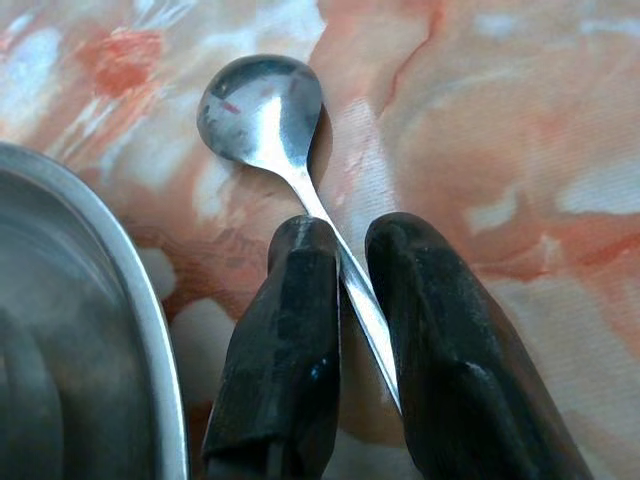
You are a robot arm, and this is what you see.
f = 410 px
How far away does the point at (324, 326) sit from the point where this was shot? Approx. 0.062 m.
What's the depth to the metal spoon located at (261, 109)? Approx. 0.141 m.
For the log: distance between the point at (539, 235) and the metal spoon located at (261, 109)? Approx. 0.096 m.
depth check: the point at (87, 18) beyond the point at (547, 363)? Yep.
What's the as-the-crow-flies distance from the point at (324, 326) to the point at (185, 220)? Approx. 0.079 m.
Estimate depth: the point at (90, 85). Approx. 0.175 m.
